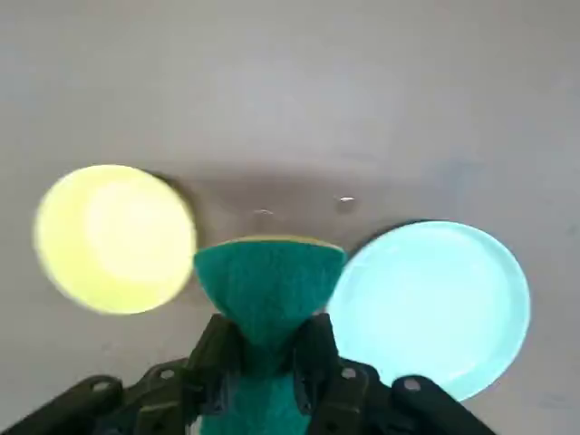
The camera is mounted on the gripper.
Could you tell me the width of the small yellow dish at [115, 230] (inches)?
4.7

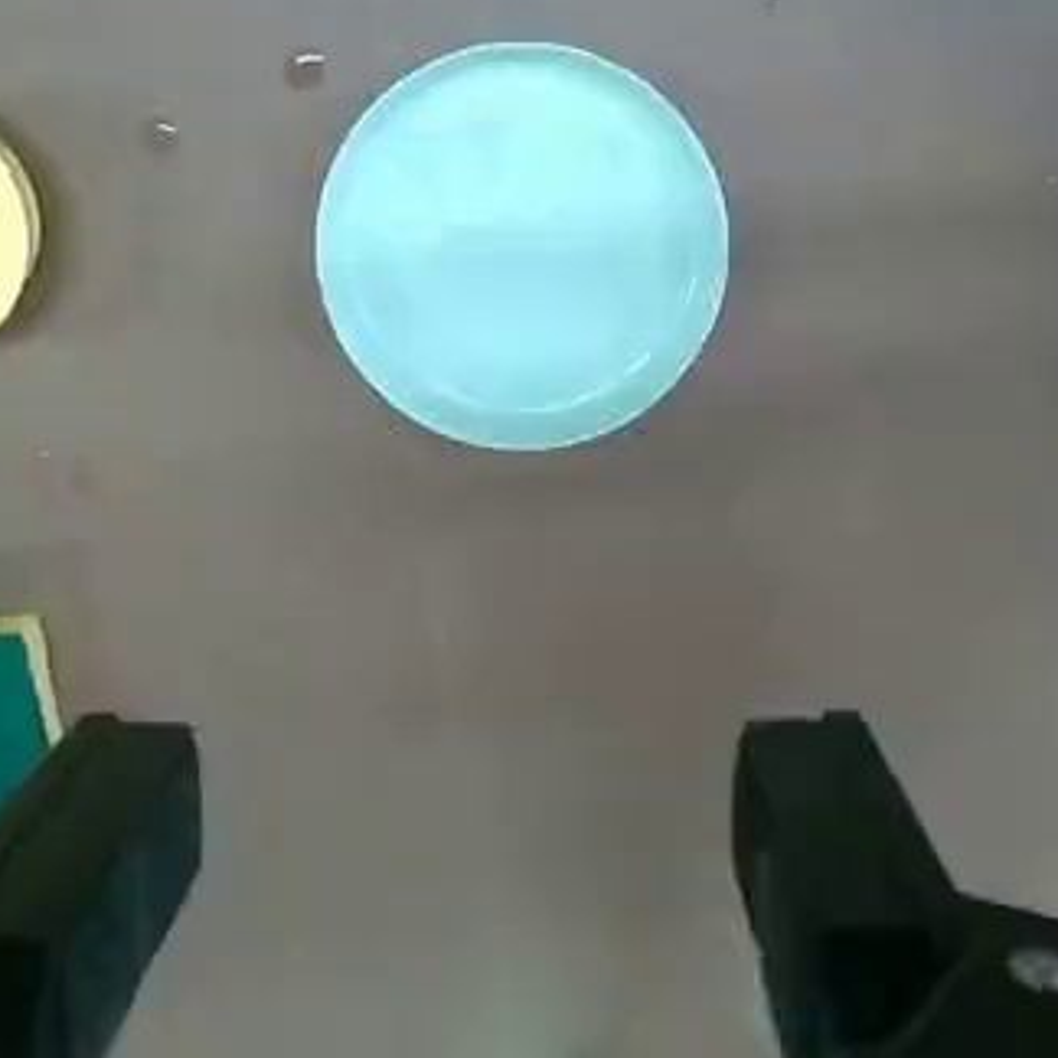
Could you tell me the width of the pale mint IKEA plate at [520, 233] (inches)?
7.2

